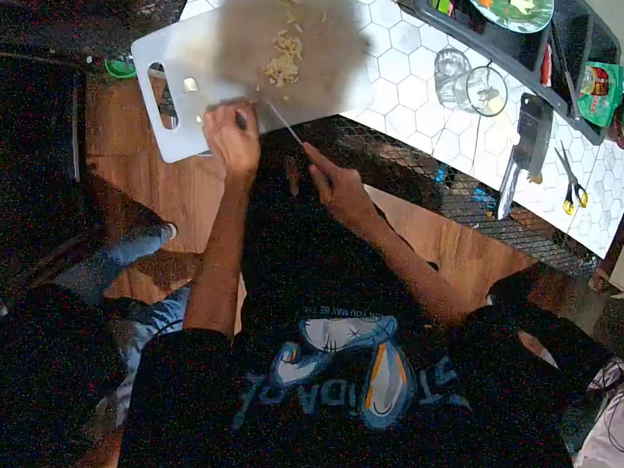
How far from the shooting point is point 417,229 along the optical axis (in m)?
1.51

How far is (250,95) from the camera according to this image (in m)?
0.50

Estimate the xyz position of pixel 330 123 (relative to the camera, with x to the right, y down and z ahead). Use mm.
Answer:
(33, -195, 541)

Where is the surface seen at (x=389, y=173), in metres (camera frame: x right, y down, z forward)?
(0.147, -0.113, 0.583)

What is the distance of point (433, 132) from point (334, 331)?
0.41 meters

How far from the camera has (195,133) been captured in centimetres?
51.7

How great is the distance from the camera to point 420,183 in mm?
589

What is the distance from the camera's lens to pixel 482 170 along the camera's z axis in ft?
1.86

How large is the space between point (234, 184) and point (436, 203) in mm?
393

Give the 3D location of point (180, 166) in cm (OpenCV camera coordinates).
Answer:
(-64.9, -33.1, 144.6)

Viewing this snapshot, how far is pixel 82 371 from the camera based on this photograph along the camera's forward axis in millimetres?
692

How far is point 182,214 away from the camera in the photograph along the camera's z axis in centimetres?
142.4

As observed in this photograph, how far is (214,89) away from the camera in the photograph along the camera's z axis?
493 millimetres

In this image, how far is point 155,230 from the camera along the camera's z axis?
1.30 meters
